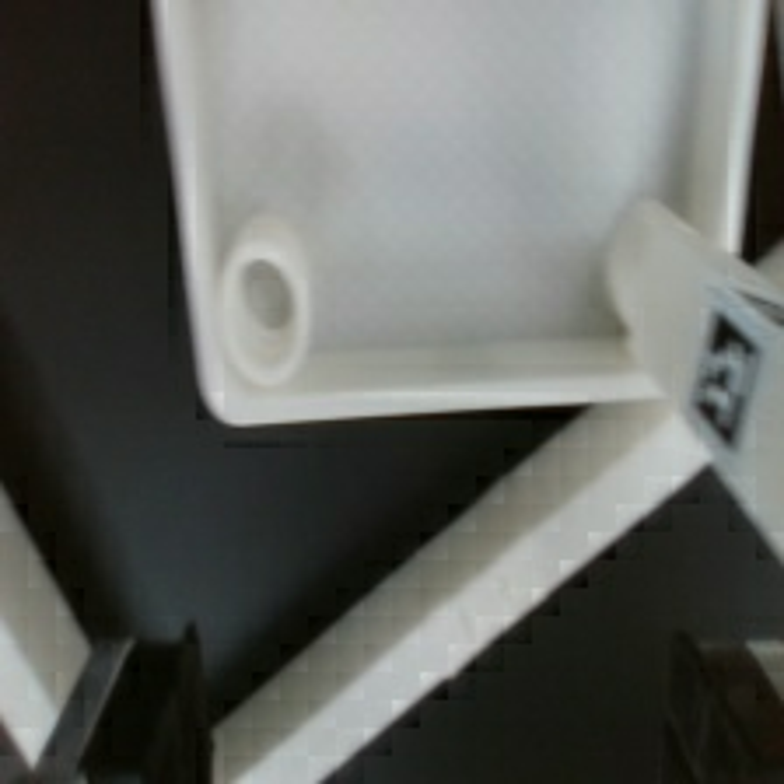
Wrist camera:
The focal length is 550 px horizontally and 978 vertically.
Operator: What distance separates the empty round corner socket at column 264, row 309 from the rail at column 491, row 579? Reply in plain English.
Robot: About 119 millimeters.
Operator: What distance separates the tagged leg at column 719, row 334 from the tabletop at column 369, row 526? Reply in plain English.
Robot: About 156 millimeters.
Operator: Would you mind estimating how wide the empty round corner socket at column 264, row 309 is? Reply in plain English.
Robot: It measures about 32 millimeters.
